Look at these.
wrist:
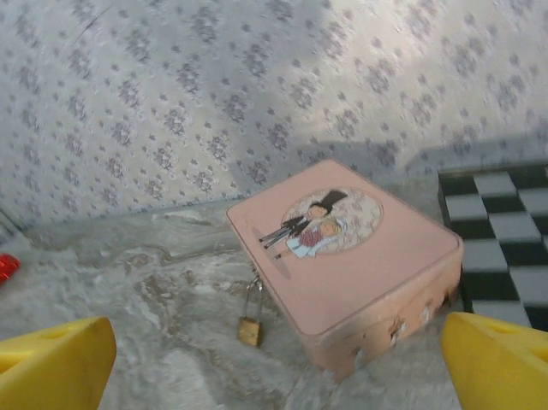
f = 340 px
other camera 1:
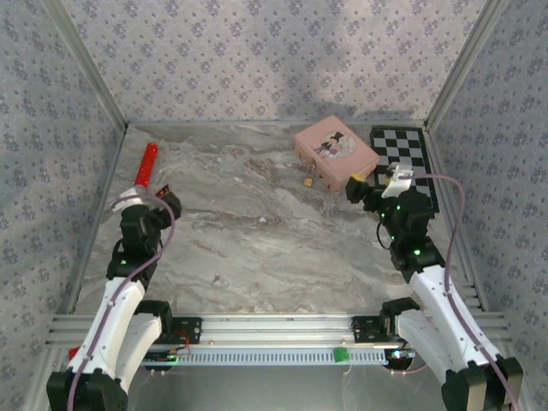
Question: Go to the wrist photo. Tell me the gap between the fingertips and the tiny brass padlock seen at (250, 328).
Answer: 0.307m

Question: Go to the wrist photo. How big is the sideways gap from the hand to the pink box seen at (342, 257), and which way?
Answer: 0.069m to the right

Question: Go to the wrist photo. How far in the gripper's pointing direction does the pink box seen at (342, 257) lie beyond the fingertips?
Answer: 0.215m

